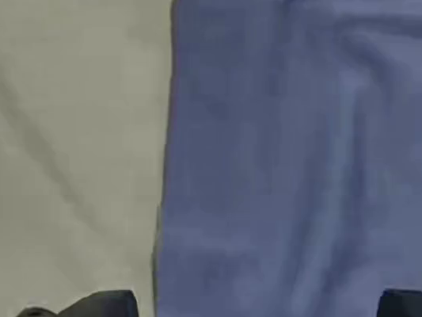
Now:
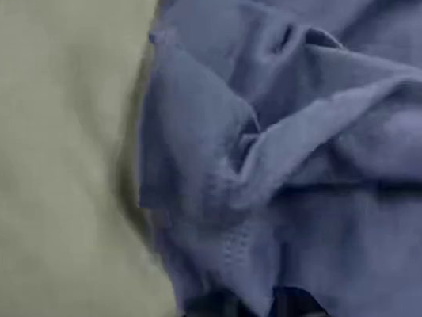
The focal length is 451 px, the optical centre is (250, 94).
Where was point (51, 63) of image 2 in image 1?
out of view
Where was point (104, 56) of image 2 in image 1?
out of view
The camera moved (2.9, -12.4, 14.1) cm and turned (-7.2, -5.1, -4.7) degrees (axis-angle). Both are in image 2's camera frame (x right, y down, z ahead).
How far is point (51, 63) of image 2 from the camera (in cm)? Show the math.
Match in image 1: out of view, so can't triangulate
Depth ~ 12.9 cm
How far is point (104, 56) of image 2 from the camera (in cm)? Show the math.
Match in image 1: out of view, so can't triangulate
Depth ~ 13.3 cm
